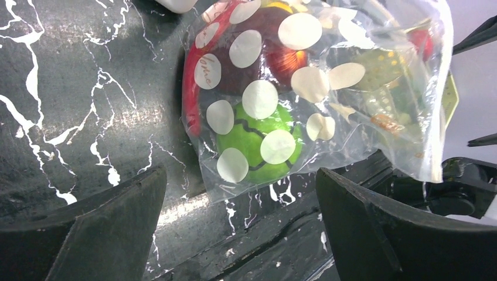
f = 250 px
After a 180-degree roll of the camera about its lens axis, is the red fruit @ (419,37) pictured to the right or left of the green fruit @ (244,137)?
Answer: left
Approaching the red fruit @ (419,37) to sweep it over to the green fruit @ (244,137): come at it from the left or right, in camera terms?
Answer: right
